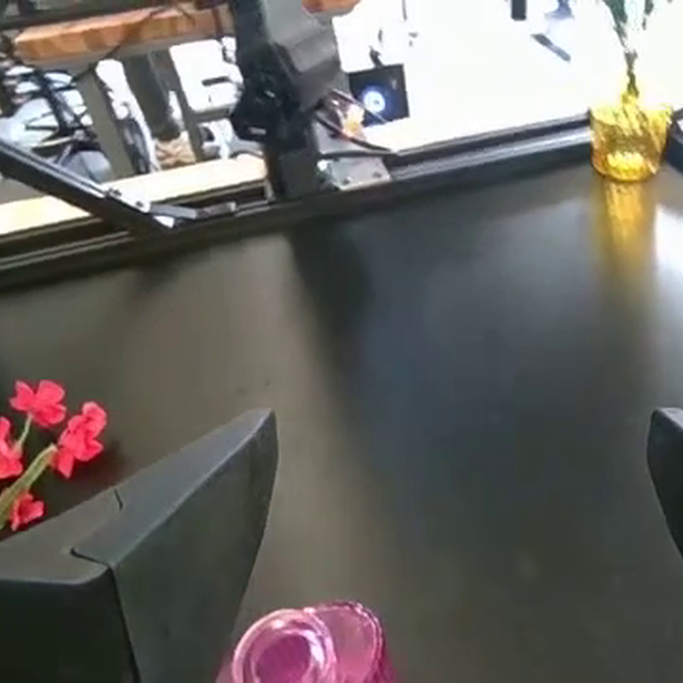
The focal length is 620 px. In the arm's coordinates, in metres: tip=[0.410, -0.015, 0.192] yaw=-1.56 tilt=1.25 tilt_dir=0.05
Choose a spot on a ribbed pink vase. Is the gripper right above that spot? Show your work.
Ribbed pink vase: at (315, 644)
Spot straight below the gripper: below the picture
Error right in the picture ≈ -0.061 m
Error up in the picture ≈ 0.025 m
Picture right, in the arm's axes = (cos(yaw), sin(yaw)) = (cos(-1.56), sin(-1.56)) = (0.011, -1.000)
Picture up, in the arm's axes = (-sin(yaw), cos(yaw)) = (1.000, 0.011)
Move = error right × picture right + error up × picture up = -0.061 × (0.011, -1.000) + 0.025 × (1.000, 0.011) = (0.024, 0.061) m
Target = tip + move = (0.410, -0.015) + (0.024, 0.061) = (0.434, 0.046) m
Distance to move = √(0.024² + 0.061²) = 0.066 m
Lined up (within 0.02 m)? 0.066 ≥ 0.02, so no
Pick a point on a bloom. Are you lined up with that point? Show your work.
Bloom: at (40, 401)
Spot straight below the gripper: below the picture
Error right in the picture ≈ -0.277 m
Error up in the picture ≈ 0.210 m
Picture right, in the arm's axes = (cos(yaw), sin(yaw)) = (cos(-1.56), sin(-1.56)) = (0.011, -1.000)
Picture up, in the arm's axes = (-sin(yaw), cos(yaw)) = (1.000, 0.011)
Move = error right × picture right + error up × picture up = -0.277 × (0.011, -1.000) + 0.210 × (1.000, 0.011) = (0.207, 0.279) m
Target = tip + move = (0.410, -0.015) + (0.207, 0.279) = (0.617, 0.264) m
Distance to move = √(0.207² + 0.279²) = 0.347 m
Lined up (within 0.02 m)? 0.347 ≥ 0.02, so no
